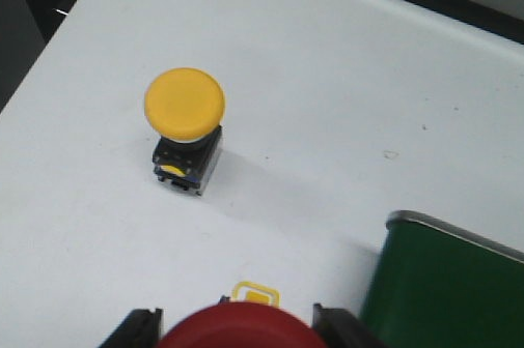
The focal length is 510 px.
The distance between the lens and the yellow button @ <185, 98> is 24.0 cm.
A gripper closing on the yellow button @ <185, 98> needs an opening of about 3.7 cm.
